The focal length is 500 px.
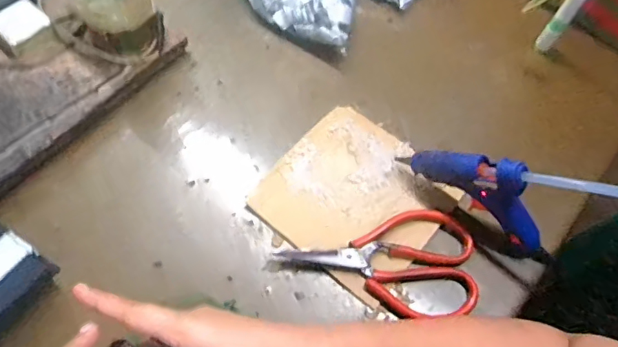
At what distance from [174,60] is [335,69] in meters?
0.180

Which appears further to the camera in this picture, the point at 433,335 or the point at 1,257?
the point at 1,257

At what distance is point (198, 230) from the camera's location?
469 millimetres

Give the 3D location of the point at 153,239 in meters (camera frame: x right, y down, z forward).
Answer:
(-0.145, 0.061, 0.462)

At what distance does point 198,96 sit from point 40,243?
21.1cm

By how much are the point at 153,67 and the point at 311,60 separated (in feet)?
0.581

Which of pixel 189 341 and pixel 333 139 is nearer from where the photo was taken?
pixel 189 341

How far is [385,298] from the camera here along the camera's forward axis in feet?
1.424

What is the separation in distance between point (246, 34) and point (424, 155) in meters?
0.268

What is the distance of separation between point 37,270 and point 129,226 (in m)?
0.086

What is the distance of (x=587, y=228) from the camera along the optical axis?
82.3 cm

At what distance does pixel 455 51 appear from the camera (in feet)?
1.976

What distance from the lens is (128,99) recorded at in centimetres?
51.6

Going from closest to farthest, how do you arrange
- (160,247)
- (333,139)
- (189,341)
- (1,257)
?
(189,341), (1,257), (160,247), (333,139)

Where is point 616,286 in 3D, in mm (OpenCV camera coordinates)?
(488, 180, 809)

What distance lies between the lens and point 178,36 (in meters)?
0.543

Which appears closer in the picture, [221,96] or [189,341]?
[189,341]

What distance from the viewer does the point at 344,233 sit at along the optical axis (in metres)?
0.465

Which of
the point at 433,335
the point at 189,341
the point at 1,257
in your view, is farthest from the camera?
the point at 1,257

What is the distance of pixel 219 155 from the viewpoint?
0.500 meters

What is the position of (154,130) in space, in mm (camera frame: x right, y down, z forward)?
(-159, -44, 510)

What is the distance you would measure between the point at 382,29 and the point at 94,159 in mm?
357

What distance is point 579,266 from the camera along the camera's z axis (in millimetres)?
853
